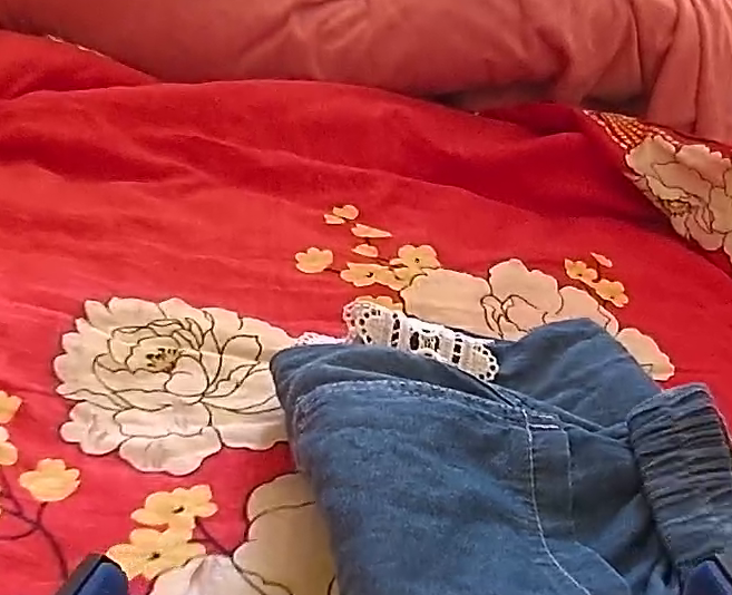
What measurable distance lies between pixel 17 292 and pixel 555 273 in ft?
1.05

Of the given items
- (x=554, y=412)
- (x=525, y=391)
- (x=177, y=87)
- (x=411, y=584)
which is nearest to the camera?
(x=411, y=584)

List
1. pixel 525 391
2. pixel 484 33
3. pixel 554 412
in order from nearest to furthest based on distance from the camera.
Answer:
pixel 554 412 → pixel 525 391 → pixel 484 33

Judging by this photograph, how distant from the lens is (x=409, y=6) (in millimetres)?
513

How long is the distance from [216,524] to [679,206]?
43.8cm

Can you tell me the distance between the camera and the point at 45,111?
0.43 meters

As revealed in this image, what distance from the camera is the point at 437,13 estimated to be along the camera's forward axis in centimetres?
51.2

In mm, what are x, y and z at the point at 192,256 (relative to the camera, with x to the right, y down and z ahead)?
(-95, -23, 369)

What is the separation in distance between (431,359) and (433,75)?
341mm

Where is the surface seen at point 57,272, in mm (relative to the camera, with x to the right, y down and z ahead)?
(-156, -16, 325)

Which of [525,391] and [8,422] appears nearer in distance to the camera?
[8,422]

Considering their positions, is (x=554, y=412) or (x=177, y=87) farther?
(x=177, y=87)

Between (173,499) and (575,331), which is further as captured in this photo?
(575,331)

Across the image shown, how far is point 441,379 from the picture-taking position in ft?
0.84

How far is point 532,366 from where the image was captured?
306 mm

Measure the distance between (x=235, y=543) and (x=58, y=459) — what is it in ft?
0.26

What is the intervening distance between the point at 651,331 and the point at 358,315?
0.22 m

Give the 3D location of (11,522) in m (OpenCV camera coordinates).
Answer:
(-0.124, 0.074, 0.207)

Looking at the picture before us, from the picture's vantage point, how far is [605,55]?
53.1cm

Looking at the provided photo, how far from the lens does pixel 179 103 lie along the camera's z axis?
18.15 inches

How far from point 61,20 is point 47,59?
54 millimetres

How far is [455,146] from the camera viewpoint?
510 millimetres

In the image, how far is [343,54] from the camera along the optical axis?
0.52 metres
